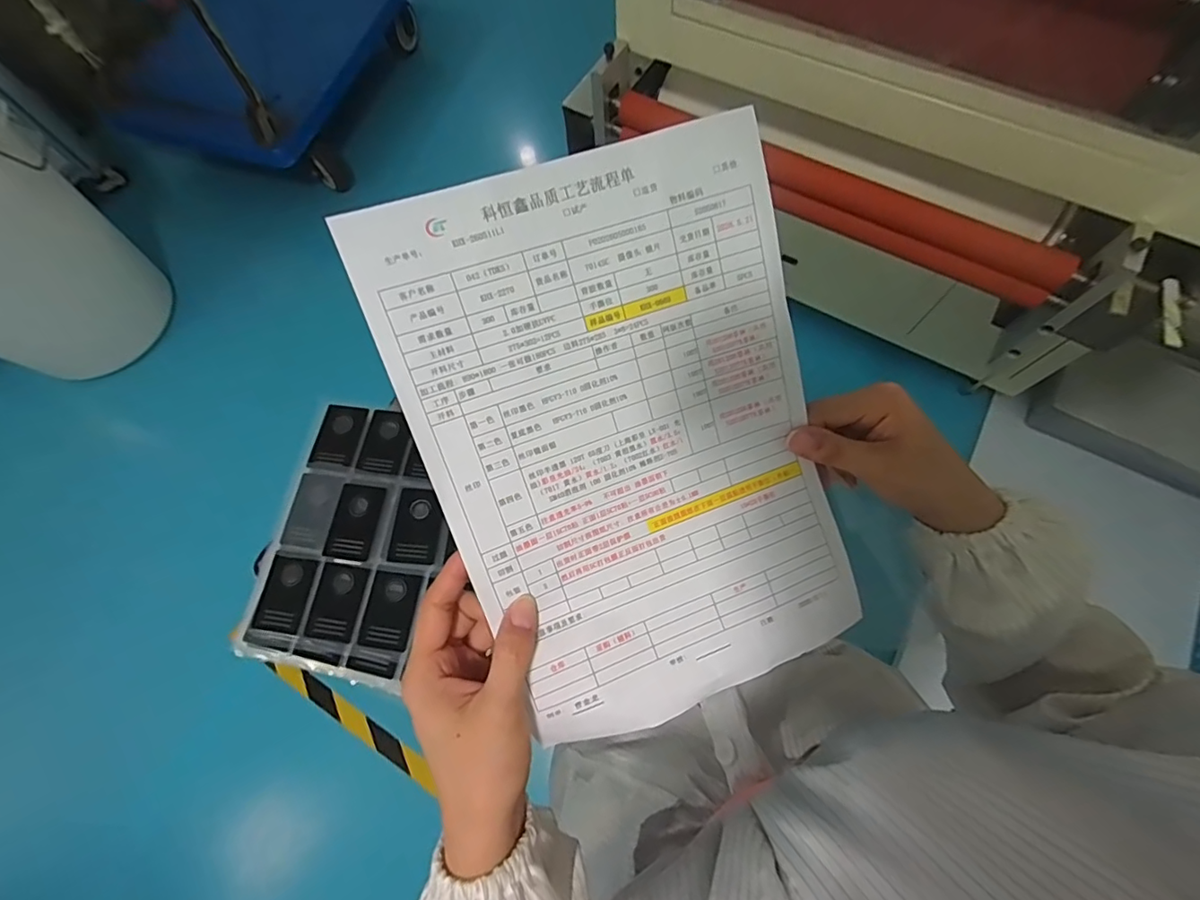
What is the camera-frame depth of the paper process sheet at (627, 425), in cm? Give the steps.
Opposite edges: (522, 167), (672, 720)
Physical span across the view ~ 30.4 cm
Apparent span = sqrt((672 - 522)**2 + (720 - 167)**2) = 573 px
Focal length ~ 510 px
Distance = focal length * physical span / apparent span = 510 * 30.4 / 573 = 27.1 cm
